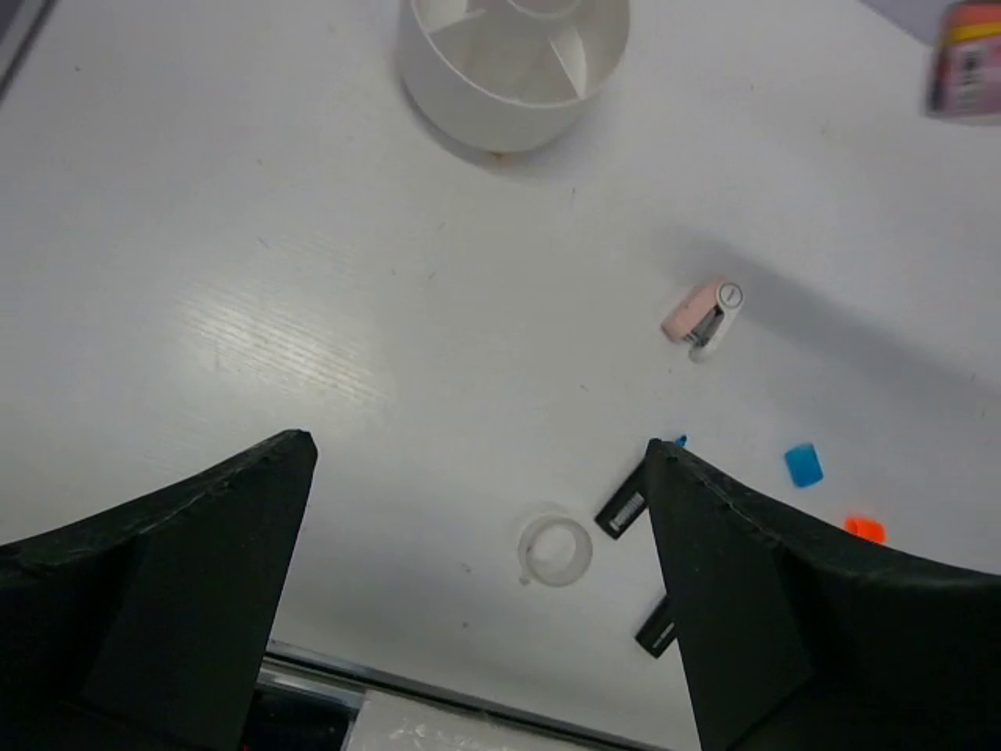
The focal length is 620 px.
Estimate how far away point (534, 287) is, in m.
0.470
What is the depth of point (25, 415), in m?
0.375
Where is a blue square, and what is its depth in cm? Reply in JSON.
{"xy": [801, 460], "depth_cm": 51.5}
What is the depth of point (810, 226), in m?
0.544
